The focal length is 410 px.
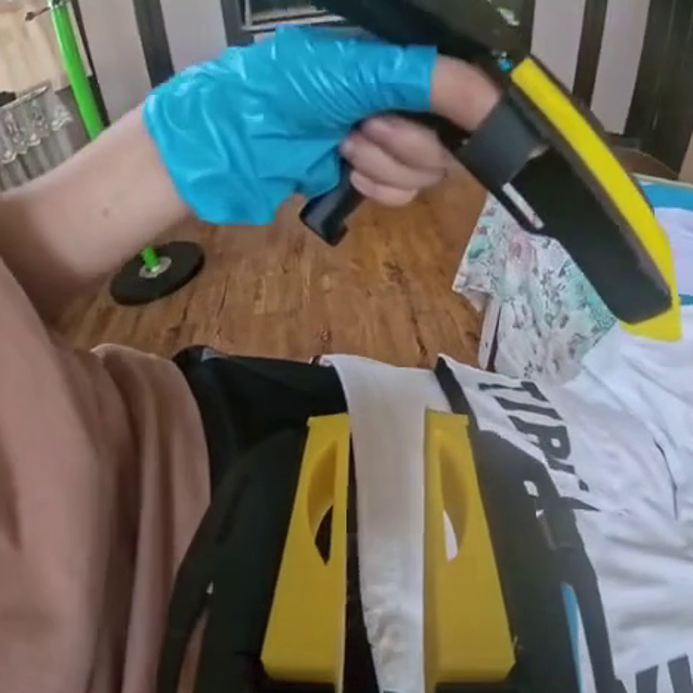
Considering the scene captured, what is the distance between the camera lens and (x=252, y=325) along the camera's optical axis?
4.499 ft

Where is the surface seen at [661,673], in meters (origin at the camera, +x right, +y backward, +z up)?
(0.212, -0.167, -0.211)

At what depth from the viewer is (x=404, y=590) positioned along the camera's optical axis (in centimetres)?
19.2

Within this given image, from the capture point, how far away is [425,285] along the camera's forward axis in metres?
1.426

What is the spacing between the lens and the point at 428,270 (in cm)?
148.5

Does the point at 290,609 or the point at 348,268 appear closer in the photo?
the point at 290,609

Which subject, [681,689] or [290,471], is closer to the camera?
[290,471]

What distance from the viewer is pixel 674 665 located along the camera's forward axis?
168 mm

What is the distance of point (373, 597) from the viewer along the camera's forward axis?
7.45 inches

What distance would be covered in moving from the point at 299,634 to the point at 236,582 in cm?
1.6

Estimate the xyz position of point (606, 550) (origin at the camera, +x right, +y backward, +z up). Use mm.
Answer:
(186, -234, -140)

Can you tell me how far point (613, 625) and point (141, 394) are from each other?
34.7 cm

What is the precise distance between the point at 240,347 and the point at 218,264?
54.0 cm

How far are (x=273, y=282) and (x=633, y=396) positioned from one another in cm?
134.0

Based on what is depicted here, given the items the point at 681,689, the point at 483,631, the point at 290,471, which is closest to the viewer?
the point at 483,631

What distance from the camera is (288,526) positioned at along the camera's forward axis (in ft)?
0.255

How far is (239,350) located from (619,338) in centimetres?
109.6

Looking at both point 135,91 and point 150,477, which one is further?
point 135,91

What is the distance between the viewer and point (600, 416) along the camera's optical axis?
1.024 ft

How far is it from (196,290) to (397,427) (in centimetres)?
146.6

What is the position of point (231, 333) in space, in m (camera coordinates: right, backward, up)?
(-0.378, -1.353, 0.048)

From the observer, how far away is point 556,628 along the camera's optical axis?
0.173ft

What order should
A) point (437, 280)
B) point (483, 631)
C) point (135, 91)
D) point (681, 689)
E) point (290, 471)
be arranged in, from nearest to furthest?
point (483, 631) < point (290, 471) < point (681, 689) < point (437, 280) < point (135, 91)
